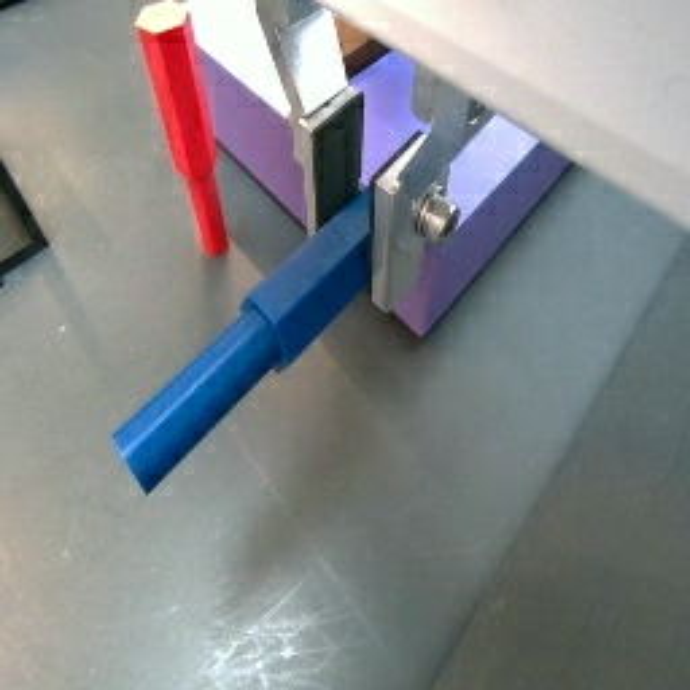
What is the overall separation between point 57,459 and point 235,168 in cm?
17.2

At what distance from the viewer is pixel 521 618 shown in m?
0.144

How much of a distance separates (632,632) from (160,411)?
0.144 metres

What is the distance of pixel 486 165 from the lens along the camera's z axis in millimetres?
202

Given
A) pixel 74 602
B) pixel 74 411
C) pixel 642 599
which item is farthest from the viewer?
pixel 74 411

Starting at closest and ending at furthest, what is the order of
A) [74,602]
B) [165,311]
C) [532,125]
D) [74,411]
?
[532,125] < [74,602] < [74,411] < [165,311]

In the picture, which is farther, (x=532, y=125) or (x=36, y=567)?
(x=36, y=567)

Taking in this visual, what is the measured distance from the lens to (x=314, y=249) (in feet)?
0.463

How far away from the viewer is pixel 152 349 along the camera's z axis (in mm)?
221

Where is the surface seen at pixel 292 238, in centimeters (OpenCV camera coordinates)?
(-2.7, -4.8, 25.7)

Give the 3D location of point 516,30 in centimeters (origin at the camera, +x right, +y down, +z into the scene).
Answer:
(2.6, -3.5, 6.2)

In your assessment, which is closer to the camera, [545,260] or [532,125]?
[532,125]

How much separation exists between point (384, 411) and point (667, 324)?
5.59 inches

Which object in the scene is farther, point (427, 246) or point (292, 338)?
point (427, 246)

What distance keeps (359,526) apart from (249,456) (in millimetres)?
56

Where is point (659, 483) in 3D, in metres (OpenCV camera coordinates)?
(0.115, 0.037, 0.149)

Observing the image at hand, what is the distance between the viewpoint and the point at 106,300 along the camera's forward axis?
236 millimetres

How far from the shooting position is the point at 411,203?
12.5cm

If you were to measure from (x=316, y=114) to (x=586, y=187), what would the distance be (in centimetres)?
22.5

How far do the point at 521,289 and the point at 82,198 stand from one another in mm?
280

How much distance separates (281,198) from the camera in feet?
0.864

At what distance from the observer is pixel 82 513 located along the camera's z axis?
0.182 metres

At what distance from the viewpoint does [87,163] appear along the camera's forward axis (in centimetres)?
29.1
